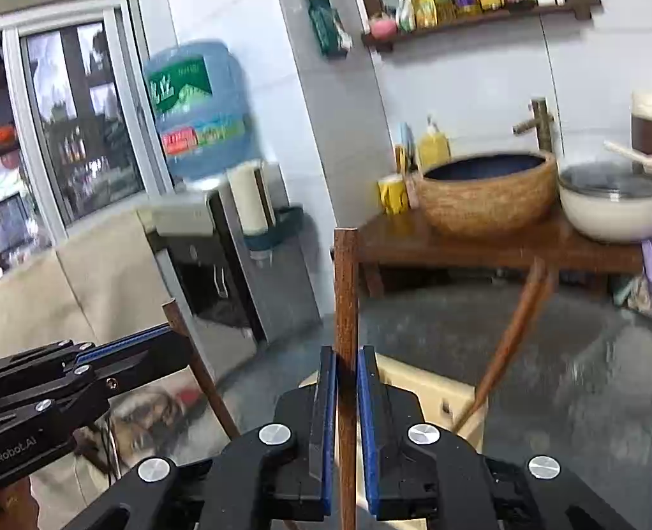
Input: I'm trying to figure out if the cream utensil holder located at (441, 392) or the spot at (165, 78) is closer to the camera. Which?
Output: cream utensil holder located at (441, 392)
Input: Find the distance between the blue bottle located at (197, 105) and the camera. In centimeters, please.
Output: 95.3
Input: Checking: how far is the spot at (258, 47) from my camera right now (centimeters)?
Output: 99.6
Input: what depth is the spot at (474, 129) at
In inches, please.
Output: 44.9
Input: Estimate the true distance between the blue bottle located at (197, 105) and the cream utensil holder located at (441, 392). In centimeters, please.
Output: 95.4
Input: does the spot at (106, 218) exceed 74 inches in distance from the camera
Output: no
